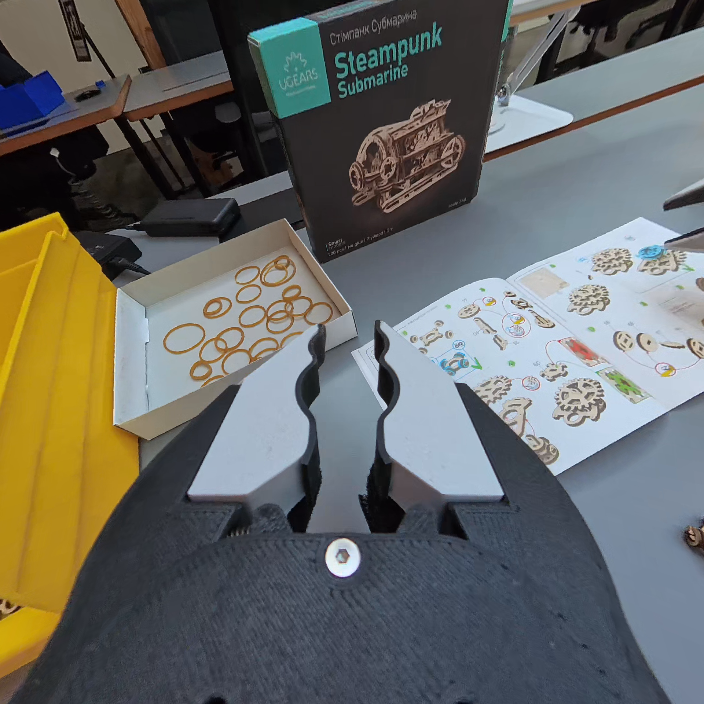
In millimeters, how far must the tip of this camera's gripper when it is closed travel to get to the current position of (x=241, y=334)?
159

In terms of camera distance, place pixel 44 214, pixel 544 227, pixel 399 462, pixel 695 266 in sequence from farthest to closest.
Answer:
pixel 44 214 > pixel 544 227 > pixel 695 266 > pixel 399 462

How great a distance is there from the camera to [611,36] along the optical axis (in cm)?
196.4

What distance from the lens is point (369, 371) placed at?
0.759 feet

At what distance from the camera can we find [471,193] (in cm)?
33.2

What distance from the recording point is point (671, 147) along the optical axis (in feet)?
1.108

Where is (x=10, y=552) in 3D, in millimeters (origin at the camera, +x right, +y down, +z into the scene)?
(-131, 77, 113)

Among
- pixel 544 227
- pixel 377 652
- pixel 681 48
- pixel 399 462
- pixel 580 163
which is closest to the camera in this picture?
pixel 377 652

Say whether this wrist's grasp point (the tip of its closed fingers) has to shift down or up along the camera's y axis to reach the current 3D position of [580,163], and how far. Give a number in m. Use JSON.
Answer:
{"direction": "up", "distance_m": 0.208}

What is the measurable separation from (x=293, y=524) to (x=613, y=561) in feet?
0.549

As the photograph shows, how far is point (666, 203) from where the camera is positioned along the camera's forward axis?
0.676 feet

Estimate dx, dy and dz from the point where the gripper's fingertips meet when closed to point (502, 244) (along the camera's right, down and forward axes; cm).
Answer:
(14.8, -9.1, 13.8)

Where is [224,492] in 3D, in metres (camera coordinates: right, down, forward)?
(-0.028, 0.031, 0.064)

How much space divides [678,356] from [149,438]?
376 mm

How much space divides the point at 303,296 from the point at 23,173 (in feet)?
5.489

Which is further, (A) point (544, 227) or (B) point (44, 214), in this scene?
(B) point (44, 214)

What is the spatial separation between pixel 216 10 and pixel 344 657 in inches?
50.80

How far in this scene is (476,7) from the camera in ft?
0.691

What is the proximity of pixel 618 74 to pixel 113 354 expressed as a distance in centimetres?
80.8

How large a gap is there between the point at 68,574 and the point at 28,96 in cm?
186.1

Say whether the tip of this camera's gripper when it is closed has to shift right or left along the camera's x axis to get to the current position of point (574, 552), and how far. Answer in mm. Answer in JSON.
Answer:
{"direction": "right", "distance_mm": 41}

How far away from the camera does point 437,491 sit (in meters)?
0.064

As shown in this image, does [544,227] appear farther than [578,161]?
No

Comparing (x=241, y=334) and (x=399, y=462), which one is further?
(x=241, y=334)

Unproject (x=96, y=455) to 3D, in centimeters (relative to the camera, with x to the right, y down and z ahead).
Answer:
(-15.4, 6.3, 17.8)

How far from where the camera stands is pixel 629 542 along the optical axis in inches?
5.85

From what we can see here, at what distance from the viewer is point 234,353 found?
264 mm
